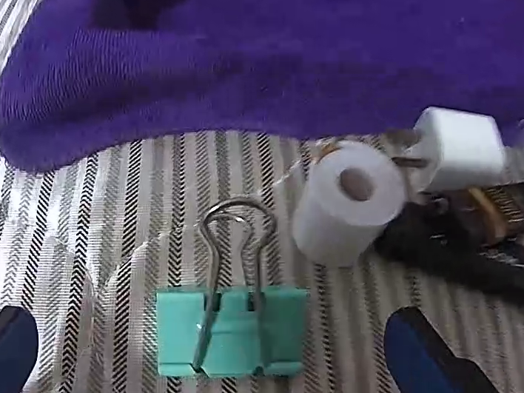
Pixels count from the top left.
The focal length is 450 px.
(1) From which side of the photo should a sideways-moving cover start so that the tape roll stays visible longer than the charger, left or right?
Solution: right
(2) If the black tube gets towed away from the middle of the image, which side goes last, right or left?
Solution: left
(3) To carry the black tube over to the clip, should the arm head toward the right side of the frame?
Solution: no
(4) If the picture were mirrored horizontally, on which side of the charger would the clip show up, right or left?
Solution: right
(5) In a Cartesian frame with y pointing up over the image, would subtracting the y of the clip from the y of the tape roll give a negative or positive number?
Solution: positive
